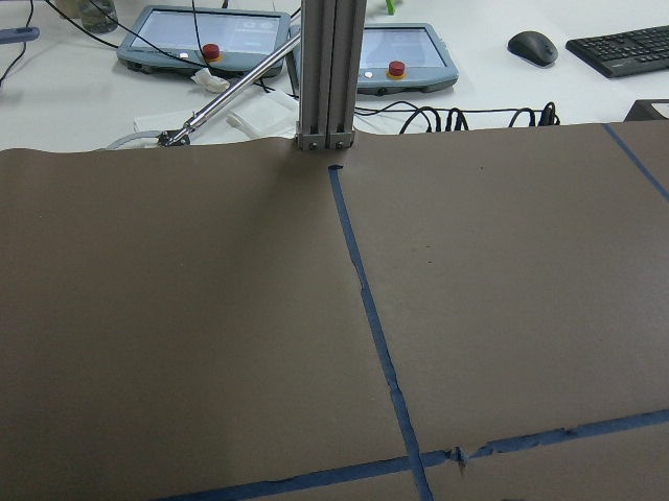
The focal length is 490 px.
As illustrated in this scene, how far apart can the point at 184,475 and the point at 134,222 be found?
0.864 ft

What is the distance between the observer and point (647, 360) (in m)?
0.43

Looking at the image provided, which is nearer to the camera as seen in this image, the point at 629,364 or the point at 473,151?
the point at 629,364

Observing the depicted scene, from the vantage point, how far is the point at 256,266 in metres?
0.47

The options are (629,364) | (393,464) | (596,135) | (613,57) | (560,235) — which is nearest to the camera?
(393,464)

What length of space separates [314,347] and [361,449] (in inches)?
3.68

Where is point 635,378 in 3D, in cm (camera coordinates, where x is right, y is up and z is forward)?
(25.9, -10.8, 41.9)

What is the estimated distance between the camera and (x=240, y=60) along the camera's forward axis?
0.86 meters

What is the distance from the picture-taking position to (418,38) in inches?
38.02

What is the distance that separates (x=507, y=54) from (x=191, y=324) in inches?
35.29

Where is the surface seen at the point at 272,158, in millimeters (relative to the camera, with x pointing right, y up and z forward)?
(-75, 114, 579)

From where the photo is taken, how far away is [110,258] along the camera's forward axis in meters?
0.47

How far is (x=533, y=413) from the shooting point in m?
0.39

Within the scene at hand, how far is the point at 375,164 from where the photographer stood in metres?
0.58

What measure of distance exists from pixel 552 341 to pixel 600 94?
27.47 inches

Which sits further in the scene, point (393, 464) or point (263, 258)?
point (263, 258)

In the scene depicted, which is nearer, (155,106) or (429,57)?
(155,106)

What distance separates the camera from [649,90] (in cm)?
95.0

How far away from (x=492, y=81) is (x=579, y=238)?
0.52 metres

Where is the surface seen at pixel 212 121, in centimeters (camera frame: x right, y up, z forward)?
(-19.6, 21.2, 78.1)

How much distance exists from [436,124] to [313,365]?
18.45 inches

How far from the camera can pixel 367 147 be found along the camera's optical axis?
0.60 meters

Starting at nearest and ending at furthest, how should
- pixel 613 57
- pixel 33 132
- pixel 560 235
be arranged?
pixel 560 235, pixel 33 132, pixel 613 57
